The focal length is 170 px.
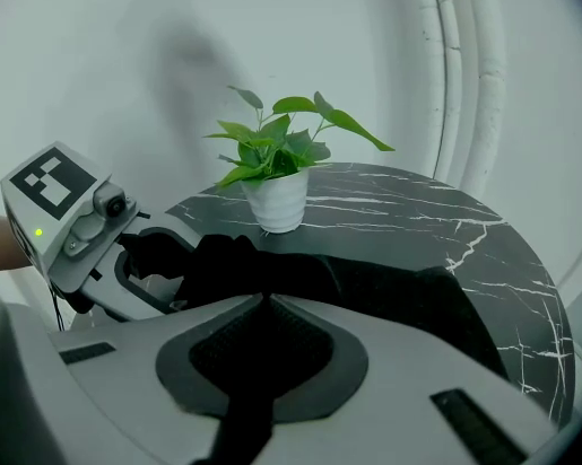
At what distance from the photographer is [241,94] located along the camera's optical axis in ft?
0.612

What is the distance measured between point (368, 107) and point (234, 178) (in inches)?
30.38

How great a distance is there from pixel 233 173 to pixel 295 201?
9.3 centimetres

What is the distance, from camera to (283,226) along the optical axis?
260 millimetres

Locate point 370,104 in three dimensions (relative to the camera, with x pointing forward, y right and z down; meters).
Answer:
(0.610, 0.367, -0.550)

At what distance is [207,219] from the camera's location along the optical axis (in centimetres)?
32.8

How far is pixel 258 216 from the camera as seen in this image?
25.6 centimetres

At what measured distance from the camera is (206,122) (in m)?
0.378

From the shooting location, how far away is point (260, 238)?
26.8 cm

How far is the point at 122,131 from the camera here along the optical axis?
267 millimetres

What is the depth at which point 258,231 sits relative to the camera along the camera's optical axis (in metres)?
0.282

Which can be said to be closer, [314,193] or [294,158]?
[294,158]

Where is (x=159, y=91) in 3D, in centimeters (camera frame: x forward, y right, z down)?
(27.1, -32.6, -35.5)

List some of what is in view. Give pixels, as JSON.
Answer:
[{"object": "bag", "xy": [393, 288]}]

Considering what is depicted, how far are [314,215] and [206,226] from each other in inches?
8.26

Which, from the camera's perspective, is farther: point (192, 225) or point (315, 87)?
point (315, 87)

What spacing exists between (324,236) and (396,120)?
2.733 feet

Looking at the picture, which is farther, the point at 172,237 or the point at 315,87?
the point at 315,87
